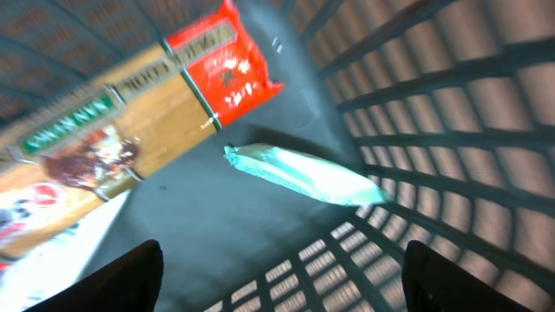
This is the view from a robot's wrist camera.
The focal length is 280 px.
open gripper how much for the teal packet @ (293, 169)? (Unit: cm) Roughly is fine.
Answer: 3cm
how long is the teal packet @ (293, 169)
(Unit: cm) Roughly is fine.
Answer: 15cm
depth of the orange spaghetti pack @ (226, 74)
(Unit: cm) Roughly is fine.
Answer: 24cm
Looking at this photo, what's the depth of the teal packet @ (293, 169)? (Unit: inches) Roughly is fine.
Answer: 10in
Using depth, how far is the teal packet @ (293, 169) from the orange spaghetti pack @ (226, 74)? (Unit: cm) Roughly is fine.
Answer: 10cm
